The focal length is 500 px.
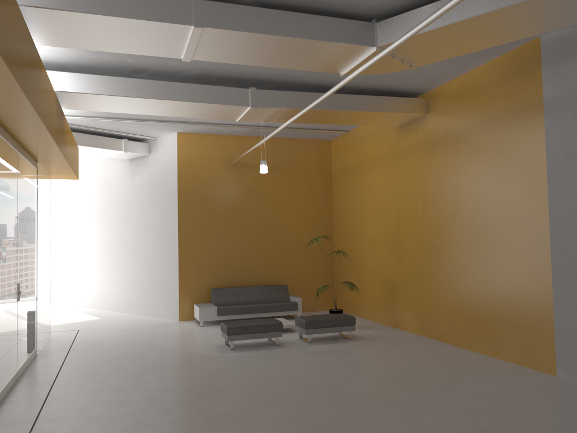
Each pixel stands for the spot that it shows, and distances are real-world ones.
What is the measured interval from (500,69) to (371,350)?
481 cm

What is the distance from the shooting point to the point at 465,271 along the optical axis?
26.8 ft

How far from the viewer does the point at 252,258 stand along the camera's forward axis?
1246cm

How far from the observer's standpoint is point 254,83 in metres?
8.42

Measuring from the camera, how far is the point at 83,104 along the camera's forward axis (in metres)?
7.82

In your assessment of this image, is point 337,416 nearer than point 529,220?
Yes

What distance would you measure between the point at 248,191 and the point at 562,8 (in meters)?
8.50

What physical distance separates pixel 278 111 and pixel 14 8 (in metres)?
4.70

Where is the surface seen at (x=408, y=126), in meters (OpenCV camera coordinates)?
(2.34, -1.76, 9.77)

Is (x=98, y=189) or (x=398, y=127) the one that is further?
(x=98, y=189)

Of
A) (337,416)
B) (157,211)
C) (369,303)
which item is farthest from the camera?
(157,211)

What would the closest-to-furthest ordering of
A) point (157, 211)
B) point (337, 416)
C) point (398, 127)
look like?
point (337, 416) < point (398, 127) < point (157, 211)

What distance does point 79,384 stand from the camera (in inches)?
259

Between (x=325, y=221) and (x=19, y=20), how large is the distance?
9.48 m

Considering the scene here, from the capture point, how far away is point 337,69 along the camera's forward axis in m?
6.67

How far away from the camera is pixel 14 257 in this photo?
6.80m

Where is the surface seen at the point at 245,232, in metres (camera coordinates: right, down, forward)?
(-1.06, 0.40, 12.43)

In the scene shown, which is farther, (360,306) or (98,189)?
(98,189)

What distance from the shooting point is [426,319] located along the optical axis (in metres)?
9.22

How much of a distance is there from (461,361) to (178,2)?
6.13m

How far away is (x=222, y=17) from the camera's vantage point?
5.35 meters

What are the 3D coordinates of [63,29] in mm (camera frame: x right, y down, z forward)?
(-2368, -1971, 5258)

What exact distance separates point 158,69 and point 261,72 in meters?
1.58
